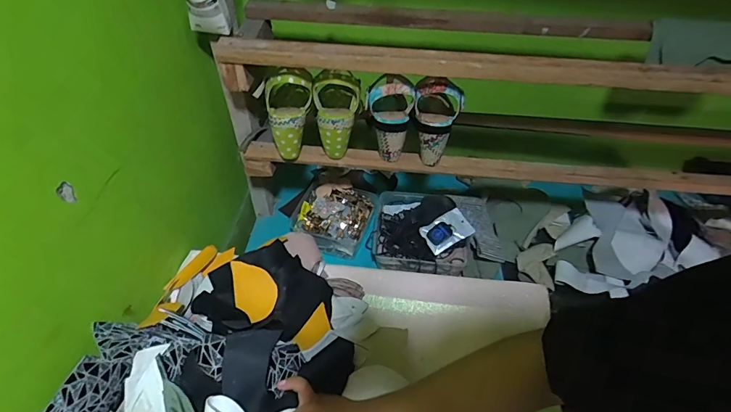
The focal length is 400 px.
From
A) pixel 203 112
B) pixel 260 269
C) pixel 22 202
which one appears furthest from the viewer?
pixel 203 112

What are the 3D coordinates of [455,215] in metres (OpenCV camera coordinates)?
(0.189, 0.021, 0.851)

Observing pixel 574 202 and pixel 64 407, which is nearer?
pixel 64 407

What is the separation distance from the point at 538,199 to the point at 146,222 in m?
0.80

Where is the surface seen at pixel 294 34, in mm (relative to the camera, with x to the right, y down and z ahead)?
(-154, -374, 880)

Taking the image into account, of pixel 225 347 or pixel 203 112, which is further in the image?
pixel 203 112

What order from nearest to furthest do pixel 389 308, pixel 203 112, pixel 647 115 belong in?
pixel 389 308 → pixel 203 112 → pixel 647 115

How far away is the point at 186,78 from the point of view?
651mm

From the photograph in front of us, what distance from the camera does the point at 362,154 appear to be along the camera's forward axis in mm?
733

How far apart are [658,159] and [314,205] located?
2.861 ft

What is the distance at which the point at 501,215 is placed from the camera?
0.91 m

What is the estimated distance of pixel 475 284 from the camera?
2.195 ft

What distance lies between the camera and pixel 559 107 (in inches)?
34.49

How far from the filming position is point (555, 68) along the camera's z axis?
0.56 m

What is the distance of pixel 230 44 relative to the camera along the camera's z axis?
1.988 ft

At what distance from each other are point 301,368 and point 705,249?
90.0 cm

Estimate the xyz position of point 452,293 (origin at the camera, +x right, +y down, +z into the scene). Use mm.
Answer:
(144, 144, 665)

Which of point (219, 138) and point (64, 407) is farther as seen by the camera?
point (219, 138)

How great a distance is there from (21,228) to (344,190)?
0.61 metres

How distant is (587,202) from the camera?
32.79 inches

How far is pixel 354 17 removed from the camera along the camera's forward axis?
68.9cm

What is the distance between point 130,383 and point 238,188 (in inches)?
19.18

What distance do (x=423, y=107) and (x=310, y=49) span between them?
0.947ft
